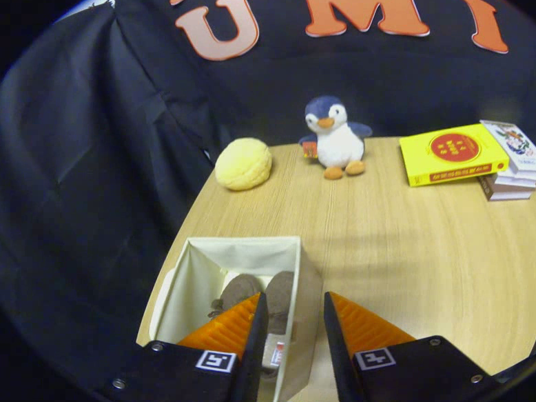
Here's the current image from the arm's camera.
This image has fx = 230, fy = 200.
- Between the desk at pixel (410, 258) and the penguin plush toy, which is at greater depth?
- The penguin plush toy.
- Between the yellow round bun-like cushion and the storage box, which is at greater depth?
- The yellow round bun-like cushion.
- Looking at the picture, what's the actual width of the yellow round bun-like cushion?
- 16 centimetres.
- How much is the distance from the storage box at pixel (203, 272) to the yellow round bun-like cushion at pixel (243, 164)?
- 34 centimetres.
